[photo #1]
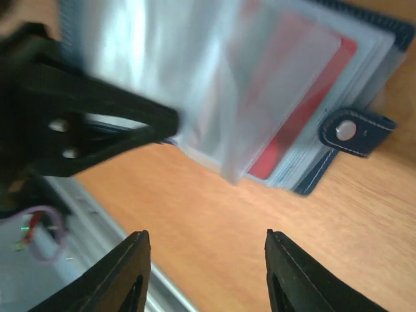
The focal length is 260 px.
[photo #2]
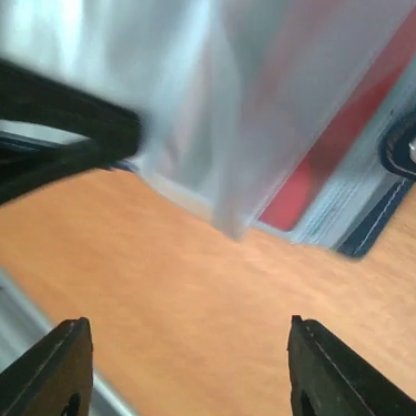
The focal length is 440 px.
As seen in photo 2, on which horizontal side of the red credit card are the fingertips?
left

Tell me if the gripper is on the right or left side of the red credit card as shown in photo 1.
left

